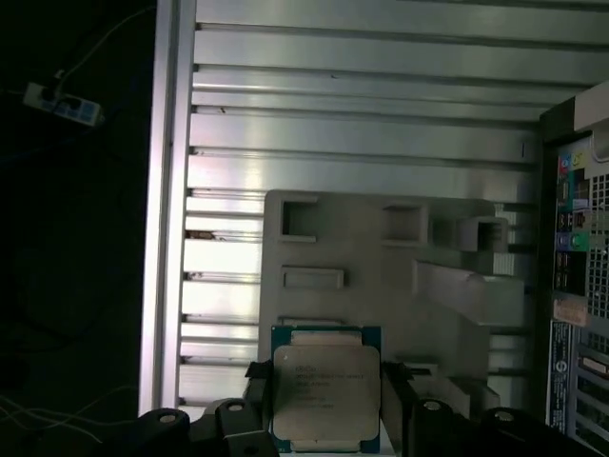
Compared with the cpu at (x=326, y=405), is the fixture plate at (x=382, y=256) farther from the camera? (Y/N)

Y

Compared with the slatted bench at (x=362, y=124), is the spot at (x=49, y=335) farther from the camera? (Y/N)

Y

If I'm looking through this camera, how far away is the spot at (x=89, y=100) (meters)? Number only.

1.15

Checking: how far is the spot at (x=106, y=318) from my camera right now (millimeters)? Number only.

1153

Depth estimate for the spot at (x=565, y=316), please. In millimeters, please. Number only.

323

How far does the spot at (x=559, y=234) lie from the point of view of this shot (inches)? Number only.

13

